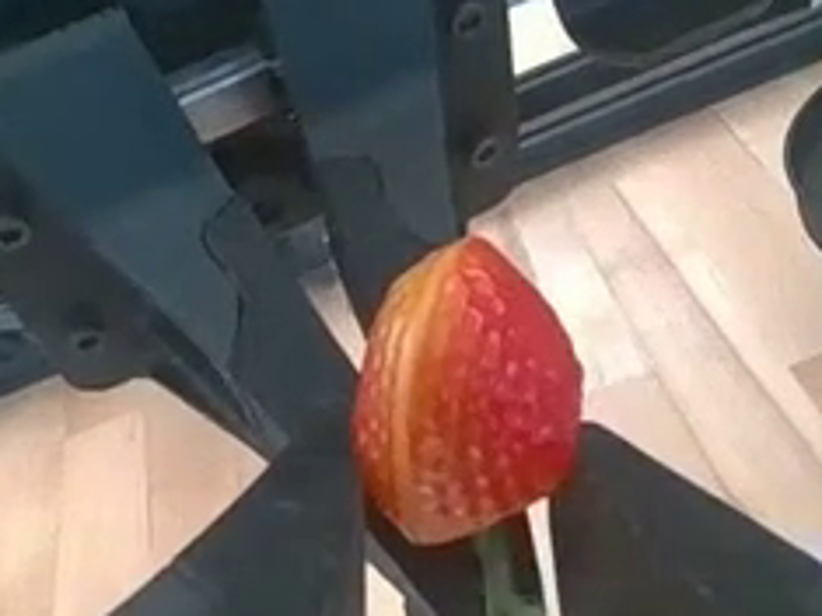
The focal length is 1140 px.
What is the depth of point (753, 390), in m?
0.451
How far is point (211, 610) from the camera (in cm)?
7.1
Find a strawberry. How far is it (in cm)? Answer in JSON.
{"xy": [470, 383], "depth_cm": 9.6}
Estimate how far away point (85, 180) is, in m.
0.136
